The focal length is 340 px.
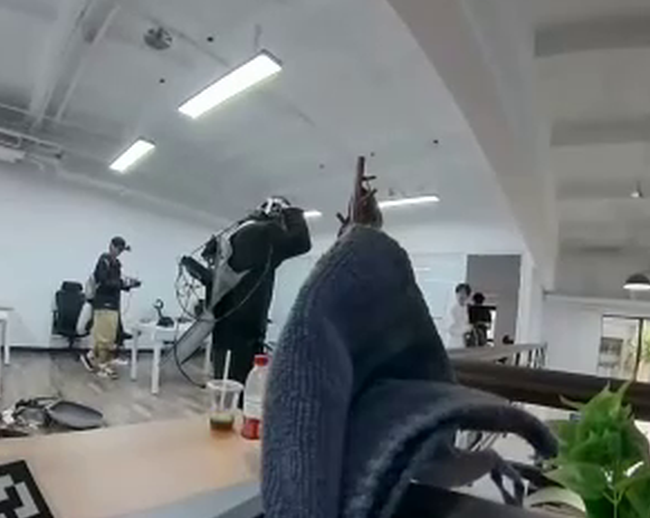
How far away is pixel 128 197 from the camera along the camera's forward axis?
17.033 ft

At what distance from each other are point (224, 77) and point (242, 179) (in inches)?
144.18

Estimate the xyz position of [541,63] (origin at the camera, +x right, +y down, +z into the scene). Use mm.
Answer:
(1973, -1874, 2686)

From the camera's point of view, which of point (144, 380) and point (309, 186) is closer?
point (144, 380)

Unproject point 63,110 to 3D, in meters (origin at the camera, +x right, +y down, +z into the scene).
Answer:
(-3.461, -2.113, 3.807)

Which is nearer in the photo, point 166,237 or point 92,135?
point 92,135

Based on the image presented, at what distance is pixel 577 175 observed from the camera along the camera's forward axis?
3.991 meters

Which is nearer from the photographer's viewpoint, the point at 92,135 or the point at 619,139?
the point at 619,139

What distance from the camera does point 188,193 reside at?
6.165 m

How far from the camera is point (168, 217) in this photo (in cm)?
567.8

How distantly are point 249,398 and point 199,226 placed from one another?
5.942m

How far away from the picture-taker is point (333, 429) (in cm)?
7.4

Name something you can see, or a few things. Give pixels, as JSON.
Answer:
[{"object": "cloth", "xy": [351, 394]}]

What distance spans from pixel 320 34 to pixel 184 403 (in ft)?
12.608

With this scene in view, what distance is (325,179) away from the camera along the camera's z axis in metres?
5.915

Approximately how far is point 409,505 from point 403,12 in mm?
1391

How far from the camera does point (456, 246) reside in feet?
17.173

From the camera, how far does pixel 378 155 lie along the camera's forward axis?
4.993m
